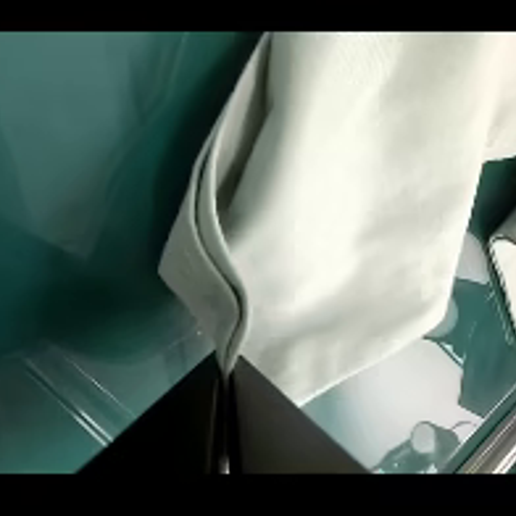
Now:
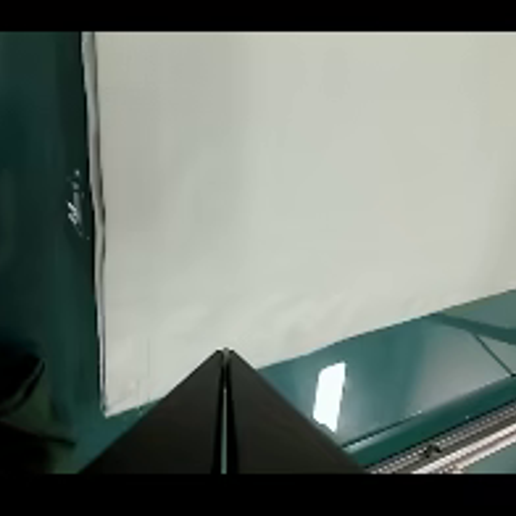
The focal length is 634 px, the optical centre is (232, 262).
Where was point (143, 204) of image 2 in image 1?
out of view
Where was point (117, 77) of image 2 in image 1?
out of view
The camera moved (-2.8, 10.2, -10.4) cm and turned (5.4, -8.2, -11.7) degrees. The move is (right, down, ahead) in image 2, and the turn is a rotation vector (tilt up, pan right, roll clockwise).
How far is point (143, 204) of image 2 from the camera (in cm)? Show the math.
Same point in image 1: out of view, so can't triangulate
Depth by eye ≈ 27.1 cm
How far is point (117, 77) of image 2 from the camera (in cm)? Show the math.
Same point in image 1: out of view, so can't triangulate
Depth by eye ≈ 24.4 cm
